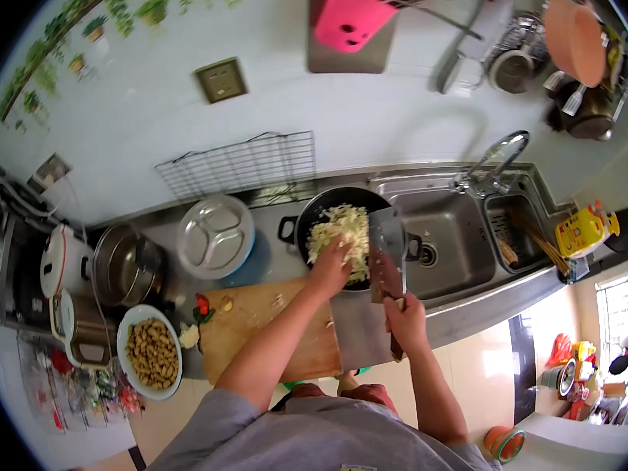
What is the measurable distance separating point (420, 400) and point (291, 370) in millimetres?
331

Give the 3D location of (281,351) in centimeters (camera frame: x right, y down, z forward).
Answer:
(-5.4, 18.1, 34.6)

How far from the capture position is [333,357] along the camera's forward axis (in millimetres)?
532

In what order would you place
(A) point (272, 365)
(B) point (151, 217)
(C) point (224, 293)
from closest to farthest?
(A) point (272, 365) → (C) point (224, 293) → (B) point (151, 217)

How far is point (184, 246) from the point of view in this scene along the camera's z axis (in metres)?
0.57

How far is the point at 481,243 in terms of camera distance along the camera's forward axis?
742 mm

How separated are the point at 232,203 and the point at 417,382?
0.58 meters

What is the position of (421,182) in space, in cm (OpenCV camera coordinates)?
(35.4, -17.8, 73.5)

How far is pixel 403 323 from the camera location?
377 mm

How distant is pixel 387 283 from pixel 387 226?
4.49 inches

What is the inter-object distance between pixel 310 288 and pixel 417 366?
0.24 m

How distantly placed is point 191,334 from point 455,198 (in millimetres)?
996

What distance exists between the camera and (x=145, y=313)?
534 mm

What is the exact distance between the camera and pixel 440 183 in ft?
2.35

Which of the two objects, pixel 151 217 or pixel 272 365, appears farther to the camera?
pixel 151 217

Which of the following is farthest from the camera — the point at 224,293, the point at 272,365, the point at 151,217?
the point at 151,217

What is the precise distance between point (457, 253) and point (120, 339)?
1.20 metres

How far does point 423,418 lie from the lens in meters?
0.31

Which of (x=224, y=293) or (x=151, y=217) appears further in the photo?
(x=151, y=217)

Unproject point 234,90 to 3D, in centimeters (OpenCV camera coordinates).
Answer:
(-15.0, -26.4, 36.7)

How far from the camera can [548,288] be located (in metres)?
0.55

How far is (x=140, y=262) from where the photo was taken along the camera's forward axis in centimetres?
48.1

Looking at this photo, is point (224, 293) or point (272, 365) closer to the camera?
point (272, 365)
